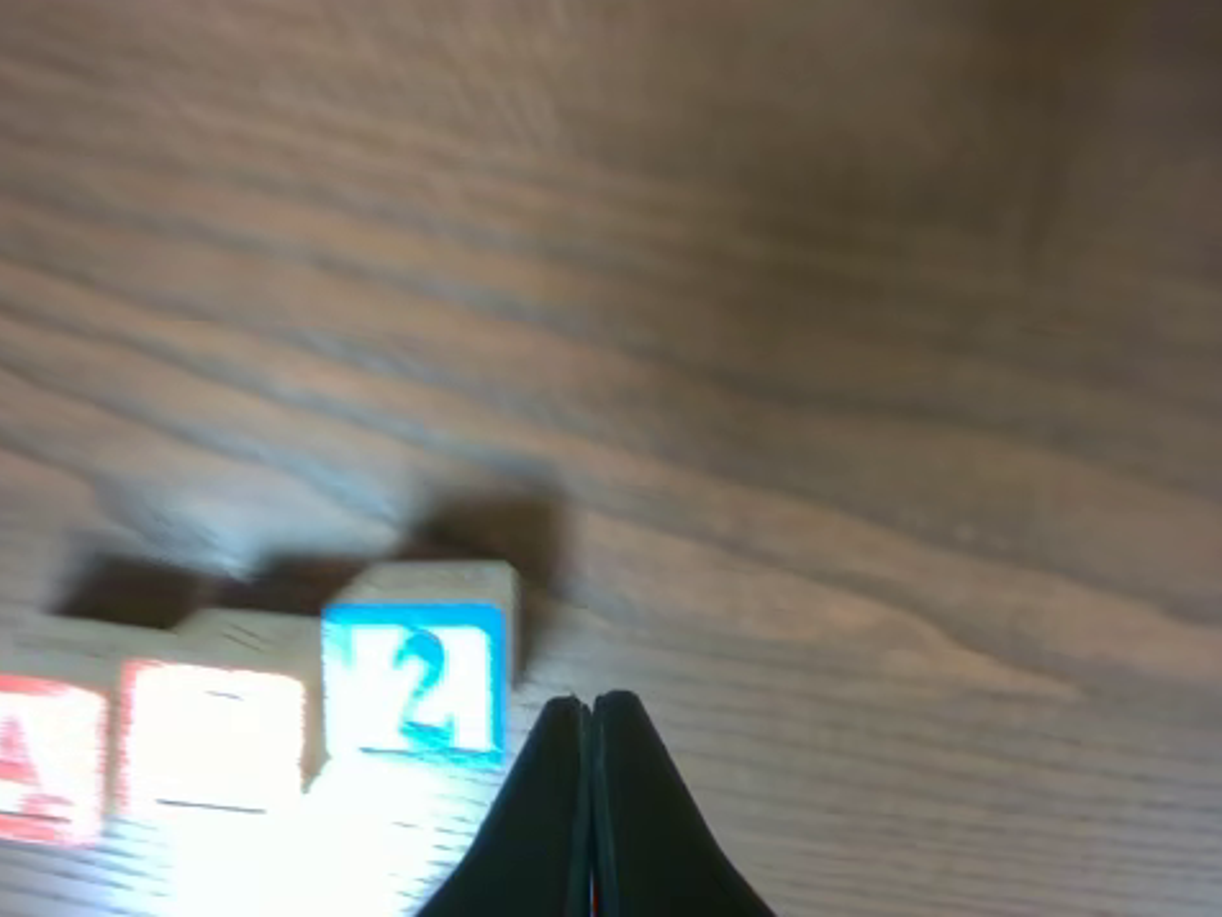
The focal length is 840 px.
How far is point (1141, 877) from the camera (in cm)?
17.8
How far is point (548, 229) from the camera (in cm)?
16.5
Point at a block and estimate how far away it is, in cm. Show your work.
Pixel: (419, 625)
Endpoints: (419, 563), (419, 759)
Apparent span = 759 − 563 = 196 px
True span ≈ 3.5 cm
Distance from the camera = focal length × true span ÷ apparent span = 840 × 3.5 ÷ 196 = 15.0 cm
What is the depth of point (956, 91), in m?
0.162
